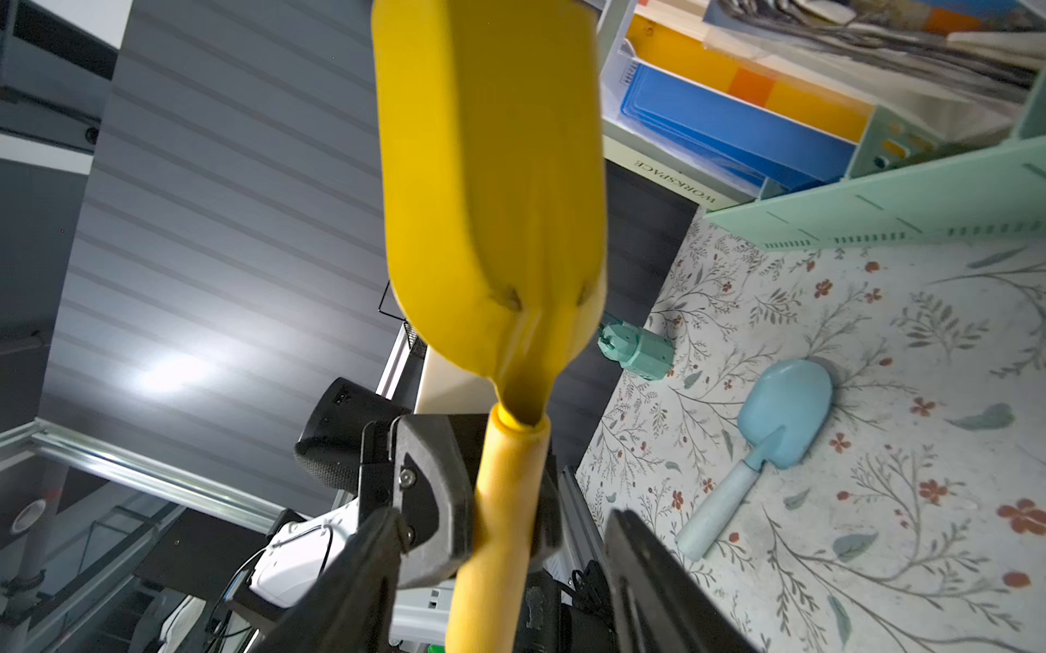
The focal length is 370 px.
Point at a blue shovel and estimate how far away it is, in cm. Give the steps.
Position in the image: (786, 406)
Edge pixels: (700, 559), (812, 362)
Apparent size = √((812 - 700)² + (559 - 362)²) = 227 px
True size ≈ 20.0 cm
Depth = focal length × true size / apparent size = 370 × 20.0 / 227 = 32.6 cm
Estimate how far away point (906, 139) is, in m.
0.26
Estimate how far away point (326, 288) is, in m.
0.62
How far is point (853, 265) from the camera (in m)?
0.32
